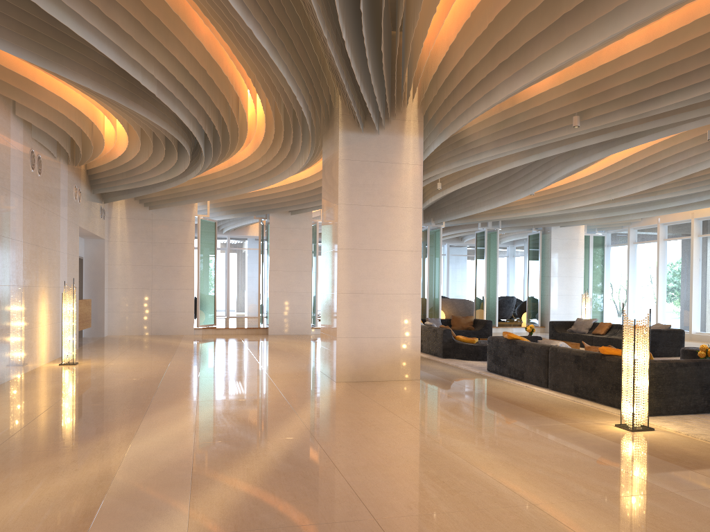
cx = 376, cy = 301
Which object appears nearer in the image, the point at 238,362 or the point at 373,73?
the point at 373,73

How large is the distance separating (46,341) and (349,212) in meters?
5.83

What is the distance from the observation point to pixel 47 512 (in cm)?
347

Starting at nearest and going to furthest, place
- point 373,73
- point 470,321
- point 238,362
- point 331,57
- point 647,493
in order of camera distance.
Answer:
point 647,493 < point 331,57 < point 373,73 < point 238,362 < point 470,321

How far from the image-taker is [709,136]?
874cm

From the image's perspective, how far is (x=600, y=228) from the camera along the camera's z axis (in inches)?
834

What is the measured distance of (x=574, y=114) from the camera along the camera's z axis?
8.29 m

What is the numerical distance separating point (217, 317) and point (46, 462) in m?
20.5

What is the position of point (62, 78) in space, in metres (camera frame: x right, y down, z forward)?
(-3.83, -2.72, 7.50)

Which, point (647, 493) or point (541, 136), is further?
point (541, 136)

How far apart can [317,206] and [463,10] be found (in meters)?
10.8

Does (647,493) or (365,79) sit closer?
(647,493)

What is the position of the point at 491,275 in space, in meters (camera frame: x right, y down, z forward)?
(3.84, -0.87, 20.44)

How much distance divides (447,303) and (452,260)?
214 inches

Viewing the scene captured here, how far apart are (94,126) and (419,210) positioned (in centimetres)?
762

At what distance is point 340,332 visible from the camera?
8.63m

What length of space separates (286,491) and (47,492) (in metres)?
1.47

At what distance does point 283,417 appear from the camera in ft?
20.3

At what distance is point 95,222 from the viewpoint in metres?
14.9

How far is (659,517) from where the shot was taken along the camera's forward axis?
3513 mm

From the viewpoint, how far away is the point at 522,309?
967 inches

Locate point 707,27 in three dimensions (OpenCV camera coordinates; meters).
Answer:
(3.22, -2.66, 5.97)

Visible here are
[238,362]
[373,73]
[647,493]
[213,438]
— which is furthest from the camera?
[238,362]
